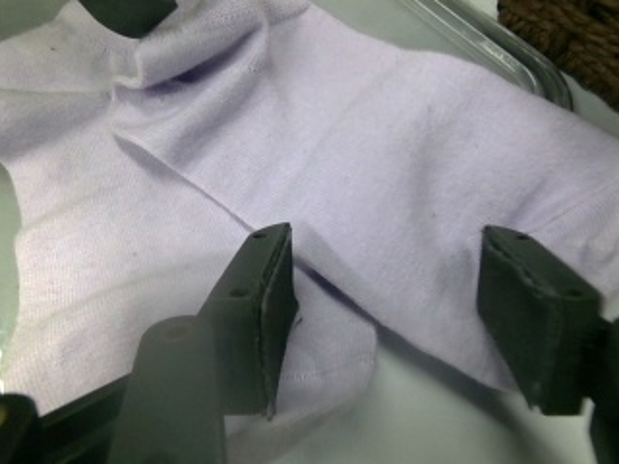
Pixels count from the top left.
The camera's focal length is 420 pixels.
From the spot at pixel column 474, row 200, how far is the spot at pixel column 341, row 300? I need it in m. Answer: Roughly 0.040 meters.
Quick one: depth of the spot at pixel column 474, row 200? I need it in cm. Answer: The depth is 9.7 centimeters.
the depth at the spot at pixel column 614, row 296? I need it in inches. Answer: 3.4 inches from the camera.
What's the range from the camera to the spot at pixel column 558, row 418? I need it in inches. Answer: Approximately 3.7 inches.
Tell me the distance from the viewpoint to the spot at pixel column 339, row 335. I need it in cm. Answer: The spot at pixel column 339, row 335 sits about 9.3 centimeters away.
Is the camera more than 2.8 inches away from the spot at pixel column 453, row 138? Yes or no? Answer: Yes.
